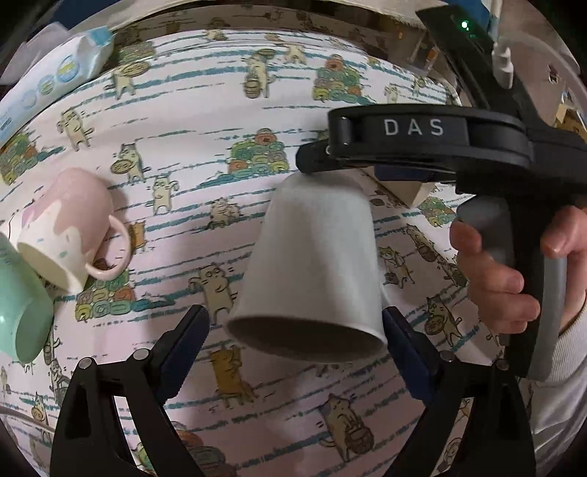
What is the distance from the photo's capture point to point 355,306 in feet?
0.27

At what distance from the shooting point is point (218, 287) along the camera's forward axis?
0.538 feet

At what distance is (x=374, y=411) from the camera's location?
0.376 ft

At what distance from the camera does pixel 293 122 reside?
9.21 inches

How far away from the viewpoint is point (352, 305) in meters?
0.08

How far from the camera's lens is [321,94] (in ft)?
0.71

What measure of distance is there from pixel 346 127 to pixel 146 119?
0.20 metres

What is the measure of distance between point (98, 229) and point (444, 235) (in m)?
0.37

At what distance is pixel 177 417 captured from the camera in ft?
0.33

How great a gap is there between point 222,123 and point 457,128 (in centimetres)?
21.2

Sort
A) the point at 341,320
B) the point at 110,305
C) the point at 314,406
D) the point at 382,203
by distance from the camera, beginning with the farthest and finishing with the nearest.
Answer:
the point at 382,203, the point at 110,305, the point at 314,406, the point at 341,320

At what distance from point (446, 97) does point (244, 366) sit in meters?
0.52

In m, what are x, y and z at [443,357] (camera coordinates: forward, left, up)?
(0.063, -0.057, -0.042)

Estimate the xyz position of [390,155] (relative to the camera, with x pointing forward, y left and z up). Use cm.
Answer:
(7.3, -3.7, 3.3)

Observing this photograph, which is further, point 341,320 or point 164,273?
point 164,273

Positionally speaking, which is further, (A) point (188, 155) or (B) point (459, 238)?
(A) point (188, 155)

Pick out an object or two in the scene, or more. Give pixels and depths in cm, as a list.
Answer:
- white cup (312,272): 9.0 cm

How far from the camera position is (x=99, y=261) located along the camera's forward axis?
6.20 inches
